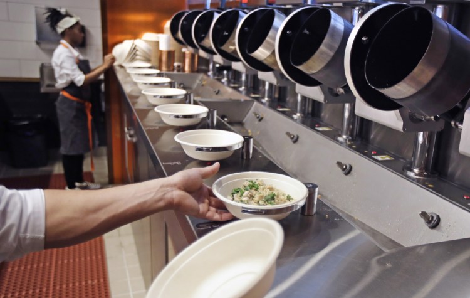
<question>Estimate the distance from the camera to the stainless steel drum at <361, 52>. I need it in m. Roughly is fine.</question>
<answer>2.5</answer>
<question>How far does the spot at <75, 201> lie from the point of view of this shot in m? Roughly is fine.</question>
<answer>2.2</answer>
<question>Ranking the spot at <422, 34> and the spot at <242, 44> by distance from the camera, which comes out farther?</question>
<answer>spot at <242, 44></answer>
